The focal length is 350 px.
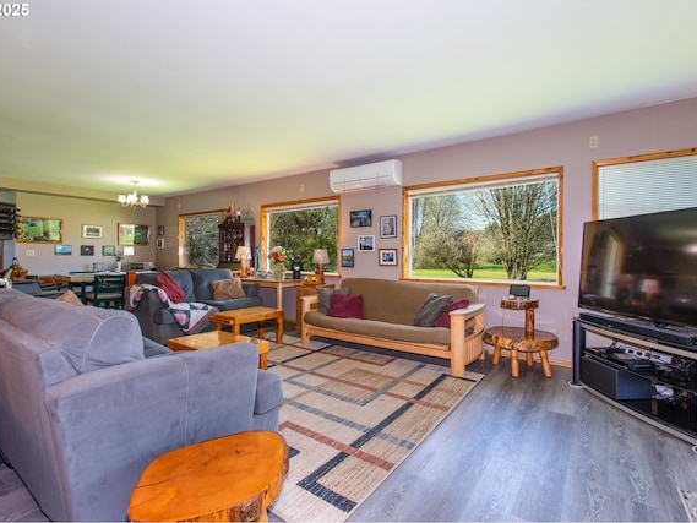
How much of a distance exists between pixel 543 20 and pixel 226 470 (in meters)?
2.84

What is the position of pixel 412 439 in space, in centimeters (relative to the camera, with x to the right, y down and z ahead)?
(42, 115, 225)

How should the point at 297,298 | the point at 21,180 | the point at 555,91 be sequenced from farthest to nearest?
the point at 21,180
the point at 297,298
the point at 555,91

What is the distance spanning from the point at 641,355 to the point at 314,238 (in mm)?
4745

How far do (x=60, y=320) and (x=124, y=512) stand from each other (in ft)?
2.59

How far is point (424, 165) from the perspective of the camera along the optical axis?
4.75 m

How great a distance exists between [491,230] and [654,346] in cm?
229

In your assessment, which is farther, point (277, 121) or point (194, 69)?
point (277, 121)

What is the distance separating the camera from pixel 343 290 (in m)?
4.90

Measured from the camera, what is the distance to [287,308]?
6.27m

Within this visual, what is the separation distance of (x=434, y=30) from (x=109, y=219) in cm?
862

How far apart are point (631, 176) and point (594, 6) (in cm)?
211

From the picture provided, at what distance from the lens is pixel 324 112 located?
355cm

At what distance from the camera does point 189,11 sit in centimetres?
213

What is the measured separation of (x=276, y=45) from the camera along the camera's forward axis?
2.45 metres

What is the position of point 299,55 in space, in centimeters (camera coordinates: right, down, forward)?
(-35, -149, 256)

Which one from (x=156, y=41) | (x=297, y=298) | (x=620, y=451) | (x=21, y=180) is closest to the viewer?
(x=620, y=451)

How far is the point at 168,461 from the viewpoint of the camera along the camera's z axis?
1219 mm

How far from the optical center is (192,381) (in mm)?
1519

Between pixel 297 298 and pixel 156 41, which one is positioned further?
pixel 297 298

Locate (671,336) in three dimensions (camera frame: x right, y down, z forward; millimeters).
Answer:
(2146, 495, 2217)

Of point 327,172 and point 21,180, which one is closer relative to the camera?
point 327,172

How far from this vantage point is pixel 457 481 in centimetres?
181
